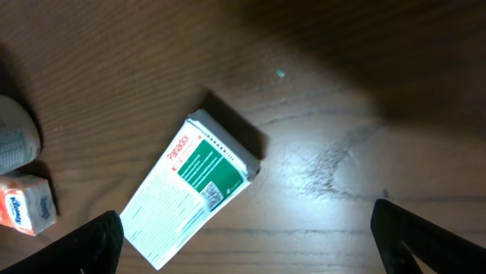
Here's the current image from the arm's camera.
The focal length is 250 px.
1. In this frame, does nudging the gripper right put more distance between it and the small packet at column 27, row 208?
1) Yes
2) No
1
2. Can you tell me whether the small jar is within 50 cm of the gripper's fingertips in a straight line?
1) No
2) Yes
2
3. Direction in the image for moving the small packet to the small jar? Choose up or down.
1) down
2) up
2
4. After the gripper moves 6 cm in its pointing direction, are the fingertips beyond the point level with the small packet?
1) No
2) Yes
1
